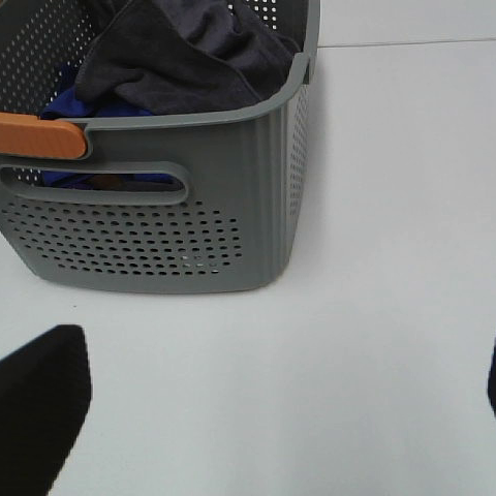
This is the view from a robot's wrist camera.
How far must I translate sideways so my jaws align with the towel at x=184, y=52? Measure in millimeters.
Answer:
91 mm to the left.
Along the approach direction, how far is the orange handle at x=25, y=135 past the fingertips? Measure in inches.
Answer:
7.4 in.
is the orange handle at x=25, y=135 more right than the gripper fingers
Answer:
No.
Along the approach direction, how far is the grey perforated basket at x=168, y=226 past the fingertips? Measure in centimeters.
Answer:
23.5 cm.
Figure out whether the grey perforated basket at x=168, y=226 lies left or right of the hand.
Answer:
Left.
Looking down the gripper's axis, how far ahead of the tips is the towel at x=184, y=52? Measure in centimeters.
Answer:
39.4 cm.
